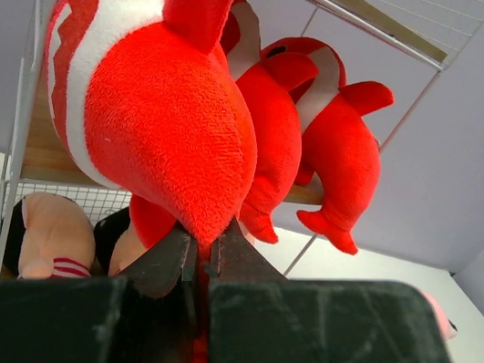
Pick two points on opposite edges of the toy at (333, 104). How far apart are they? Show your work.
Real size ≈ 17.7 cm
Opposite edges: (320, 41), (358, 218)
Size in pixels = sqrt((358 - 320)^2 + (218 - 41)^2) = 181 px
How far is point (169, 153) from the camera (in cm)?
11.4
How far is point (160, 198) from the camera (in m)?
0.116
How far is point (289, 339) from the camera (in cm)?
3.0
